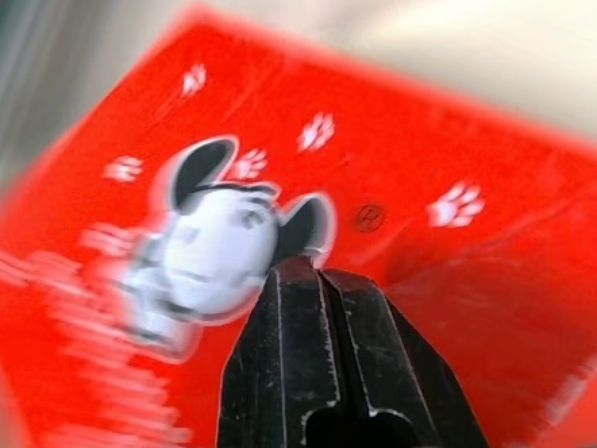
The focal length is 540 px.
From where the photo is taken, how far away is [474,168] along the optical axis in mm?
132

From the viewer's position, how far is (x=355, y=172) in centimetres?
14.5

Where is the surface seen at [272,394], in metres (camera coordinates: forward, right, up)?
(0.063, -0.003, -0.021)

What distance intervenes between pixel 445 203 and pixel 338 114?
0.046m

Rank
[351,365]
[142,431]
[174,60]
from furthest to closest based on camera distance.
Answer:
[174,60]
[142,431]
[351,365]

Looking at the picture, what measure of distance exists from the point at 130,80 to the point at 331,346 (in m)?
0.161

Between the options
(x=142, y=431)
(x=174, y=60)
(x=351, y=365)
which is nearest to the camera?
(x=351, y=365)

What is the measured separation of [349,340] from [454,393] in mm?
15

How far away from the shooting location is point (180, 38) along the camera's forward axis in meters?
0.204

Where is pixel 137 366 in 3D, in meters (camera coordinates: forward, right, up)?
(0.144, -0.045, -0.039)

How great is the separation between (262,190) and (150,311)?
0.047m

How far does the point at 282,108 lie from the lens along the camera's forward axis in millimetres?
167

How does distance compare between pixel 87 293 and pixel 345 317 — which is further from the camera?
pixel 87 293

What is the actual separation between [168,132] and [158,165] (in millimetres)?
13

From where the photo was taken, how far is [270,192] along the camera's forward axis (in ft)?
0.496

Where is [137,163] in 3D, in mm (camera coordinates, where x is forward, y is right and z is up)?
(179, -54, 20)

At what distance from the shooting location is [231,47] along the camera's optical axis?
0.633ft

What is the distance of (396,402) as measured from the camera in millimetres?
63

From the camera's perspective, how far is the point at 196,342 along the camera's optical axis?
0.462 feet

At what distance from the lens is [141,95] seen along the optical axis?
0.194 meters

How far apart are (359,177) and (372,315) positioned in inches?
2.83

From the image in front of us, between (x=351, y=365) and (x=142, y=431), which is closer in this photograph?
(x=351, y=365)
